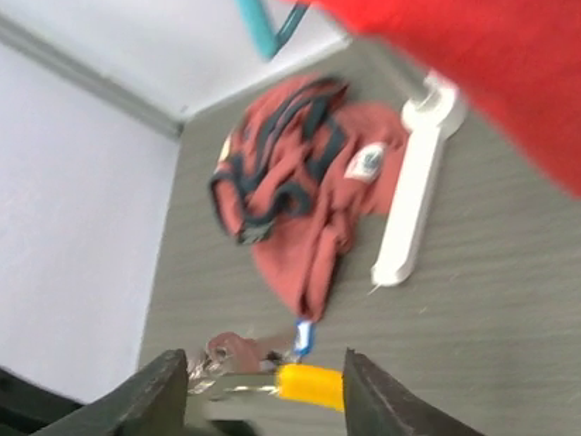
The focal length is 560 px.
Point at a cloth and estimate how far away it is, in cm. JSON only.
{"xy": [312, 158], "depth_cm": 61.3}
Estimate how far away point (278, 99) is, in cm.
66.1
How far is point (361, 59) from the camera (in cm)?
67.5
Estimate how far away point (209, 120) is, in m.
0.889
